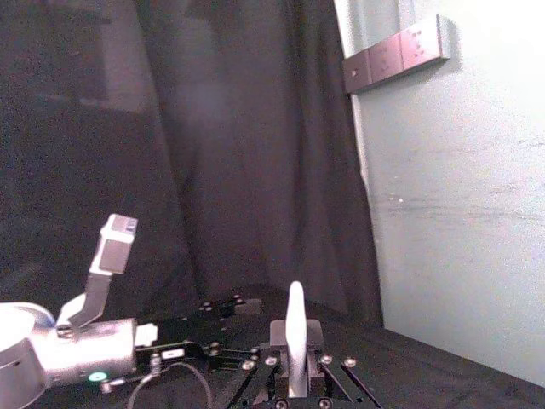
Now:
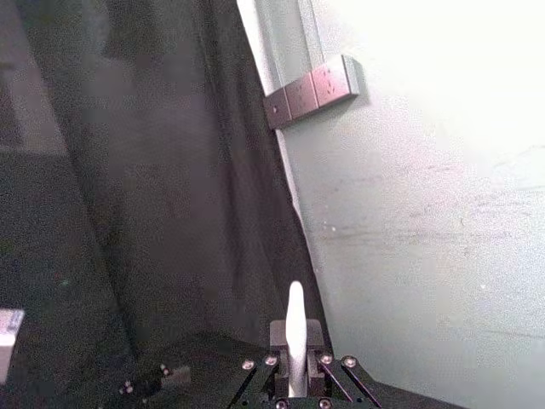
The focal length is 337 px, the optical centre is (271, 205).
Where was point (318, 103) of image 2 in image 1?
[403, 67]
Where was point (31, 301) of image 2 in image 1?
hidden
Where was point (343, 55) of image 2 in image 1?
[438, 15]
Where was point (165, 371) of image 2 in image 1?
[238, 300]
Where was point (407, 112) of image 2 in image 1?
[503, 80]
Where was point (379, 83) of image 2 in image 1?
[474, 47]
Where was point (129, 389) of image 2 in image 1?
[208, 309]
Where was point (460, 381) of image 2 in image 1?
[521, 369]
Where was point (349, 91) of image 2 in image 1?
[439, 54]
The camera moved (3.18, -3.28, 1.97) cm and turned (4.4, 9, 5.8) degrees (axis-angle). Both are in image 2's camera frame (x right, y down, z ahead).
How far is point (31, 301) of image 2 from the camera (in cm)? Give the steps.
In image 1: hidden, so can't triangulate
Depth ≈ 65.9 cm
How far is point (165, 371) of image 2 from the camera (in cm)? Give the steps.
In image 1: (238, 300)
Lens distortion: small
Without the rotation = (238, 300) rotated by (-4.4, -9, -5.8) degrees = (194, 337)
Parallax in y = 337 − 371 = -34 px
Pixels from centre = 337 − 205 = 132 px
Depth = (focal length × move down − pixels from centre × move ahead) ÷ parallax = (337 × (-3.28) − 132 × 1.97) ÷ (-34) = (-1105.36 − 260.04) ÷ (-34) = -1365.4 ÷ (-34) = 40.2 cm
